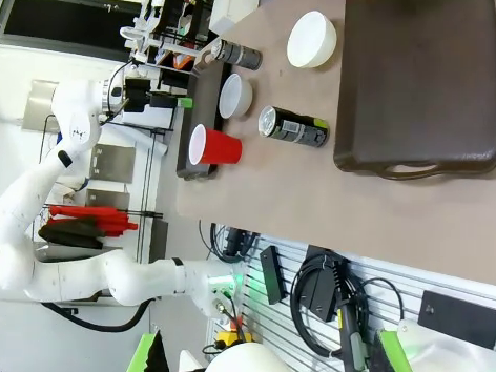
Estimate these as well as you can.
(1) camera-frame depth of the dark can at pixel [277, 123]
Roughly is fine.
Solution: About 59 centimeters.
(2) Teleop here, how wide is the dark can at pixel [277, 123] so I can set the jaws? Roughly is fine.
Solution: About 5 centimeters.
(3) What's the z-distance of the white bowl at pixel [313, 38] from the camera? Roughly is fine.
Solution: About 61 centimeters.
